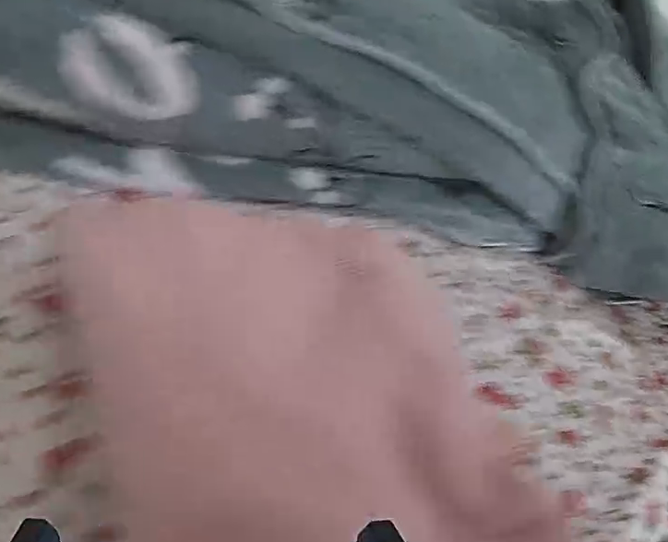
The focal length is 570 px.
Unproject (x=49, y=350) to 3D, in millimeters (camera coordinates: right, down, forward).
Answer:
(-144, 38, 262)

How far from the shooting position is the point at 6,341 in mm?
254

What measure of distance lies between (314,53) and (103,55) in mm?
154

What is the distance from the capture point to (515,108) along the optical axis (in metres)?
0.503

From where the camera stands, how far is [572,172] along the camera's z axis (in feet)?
1.826

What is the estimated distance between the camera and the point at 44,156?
35.6cm

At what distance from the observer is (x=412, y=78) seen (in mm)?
440

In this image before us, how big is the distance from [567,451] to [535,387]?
0.060 meters

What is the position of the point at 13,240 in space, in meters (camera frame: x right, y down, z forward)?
(-0.192, -0.026, 0.307)

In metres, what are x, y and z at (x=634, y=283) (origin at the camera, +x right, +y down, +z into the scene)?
(0.349, -0.003, 0.592)

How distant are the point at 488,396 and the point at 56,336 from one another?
286 mm

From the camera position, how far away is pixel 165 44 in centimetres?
36.3

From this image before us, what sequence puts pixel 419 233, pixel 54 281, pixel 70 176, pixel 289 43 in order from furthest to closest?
pixel 419 233
pixel 289 43
pixel 70 176
pixel 54 281

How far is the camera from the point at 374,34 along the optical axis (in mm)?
438

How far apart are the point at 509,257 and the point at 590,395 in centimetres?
16.8

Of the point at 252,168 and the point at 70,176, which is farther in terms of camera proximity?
the point at 252,168

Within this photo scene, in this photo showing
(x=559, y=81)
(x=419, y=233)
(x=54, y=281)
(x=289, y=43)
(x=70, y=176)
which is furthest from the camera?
(x=559, y=81)

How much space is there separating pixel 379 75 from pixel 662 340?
50.5 centimetres

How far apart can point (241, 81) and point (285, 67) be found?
0.117 feet

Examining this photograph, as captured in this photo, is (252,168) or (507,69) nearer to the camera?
(252,168)

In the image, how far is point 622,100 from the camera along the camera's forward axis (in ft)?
1.800

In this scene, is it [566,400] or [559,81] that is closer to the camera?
[566,400]

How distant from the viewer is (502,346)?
0.450 metres
